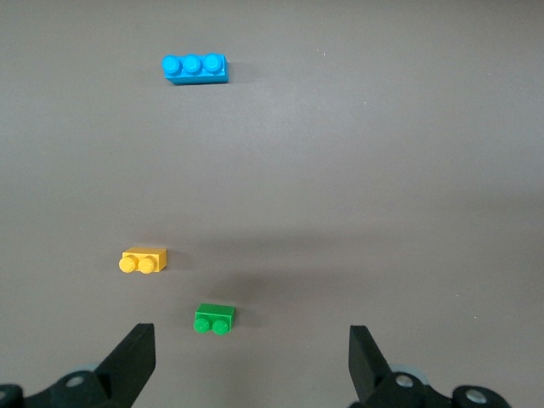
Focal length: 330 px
**If the photo were rotated 90 degrees clockwise, which would be further left: the blue three-stud brick near (x=195, y=68) or the green two-stud brick near (x=214, y=319)?**
The green two-stud brick.

**As seen from the camera, a string stretched from the blue three-stud brick near (x=195, y=68) to the gripper would run in which direction, right or left?**
Right.

**Would shoving the yellow block near (x=144, y=259) leftward bring it closer to the middle of the picture?**
No.

